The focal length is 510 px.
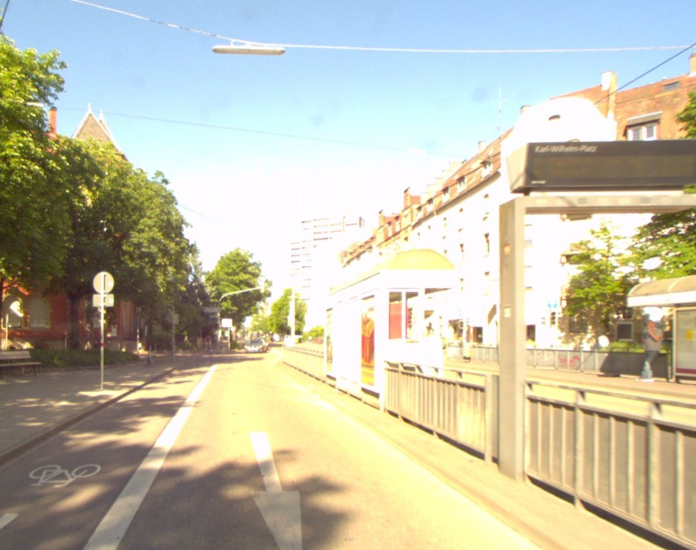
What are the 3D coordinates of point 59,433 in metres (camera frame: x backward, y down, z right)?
(-7.36, 2.57, -4.74)

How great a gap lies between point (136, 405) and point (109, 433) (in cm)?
371

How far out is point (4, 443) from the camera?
6297mm

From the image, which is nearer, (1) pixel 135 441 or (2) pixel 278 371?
(1) pixel 135 441

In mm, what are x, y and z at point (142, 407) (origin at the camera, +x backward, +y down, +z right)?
(-10833, 3029, -4750)

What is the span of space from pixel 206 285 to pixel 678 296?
50.3 meters

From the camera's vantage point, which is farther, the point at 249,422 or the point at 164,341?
the point at 164,341

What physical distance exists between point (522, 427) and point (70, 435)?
6.74 m

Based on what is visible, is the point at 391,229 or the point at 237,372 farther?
the point at 391,229

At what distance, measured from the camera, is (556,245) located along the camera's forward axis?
1834 inches

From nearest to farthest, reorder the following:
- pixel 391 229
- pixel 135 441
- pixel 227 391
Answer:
1. pixel 135 441
2. pixel 227 391
3. pixel 391 229

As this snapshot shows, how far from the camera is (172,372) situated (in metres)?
22.2

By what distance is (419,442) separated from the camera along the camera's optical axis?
24.7 feet

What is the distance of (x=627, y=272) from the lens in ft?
146

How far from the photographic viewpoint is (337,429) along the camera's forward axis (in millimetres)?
8861

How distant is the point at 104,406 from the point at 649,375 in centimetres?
1534

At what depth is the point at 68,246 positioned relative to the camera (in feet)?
61.1

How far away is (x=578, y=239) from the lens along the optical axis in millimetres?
46268

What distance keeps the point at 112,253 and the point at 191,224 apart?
4.01m

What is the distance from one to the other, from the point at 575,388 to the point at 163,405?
41.1 ft

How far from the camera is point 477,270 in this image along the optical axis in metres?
52.0

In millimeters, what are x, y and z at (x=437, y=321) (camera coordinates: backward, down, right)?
(-60153, 5360, 8861)

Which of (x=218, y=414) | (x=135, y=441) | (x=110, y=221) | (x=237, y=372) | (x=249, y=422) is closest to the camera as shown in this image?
(x=135, y=441)
